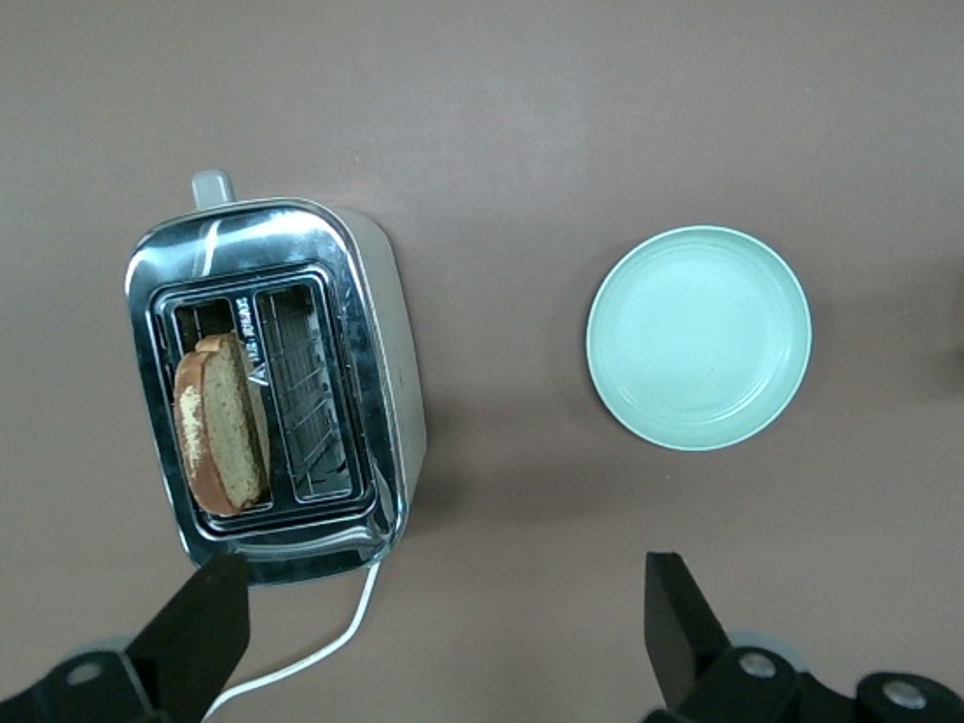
[request] If someone accidentally deleted half the image and the toaster survived, which half went, right or left?
[reply] right
[request] Would panning the wrist camera slightly right bring the toaster nearer the image centre?
[reply] no
